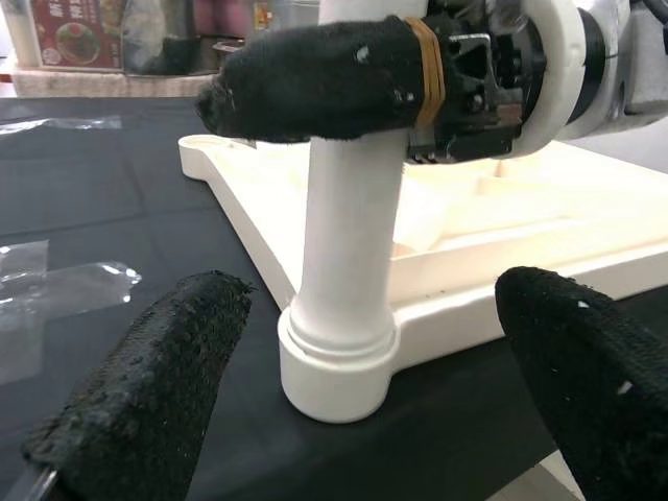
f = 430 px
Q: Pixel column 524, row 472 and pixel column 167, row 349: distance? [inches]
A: 10.5 inches
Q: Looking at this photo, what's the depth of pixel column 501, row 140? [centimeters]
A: 13.9 centimeters
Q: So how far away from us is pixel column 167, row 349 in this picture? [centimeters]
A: 6.4 centimeters
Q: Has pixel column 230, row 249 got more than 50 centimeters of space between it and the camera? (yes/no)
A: No
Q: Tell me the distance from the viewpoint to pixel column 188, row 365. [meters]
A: 0.069 meters
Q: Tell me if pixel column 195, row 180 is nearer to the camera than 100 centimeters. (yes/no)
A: Yes
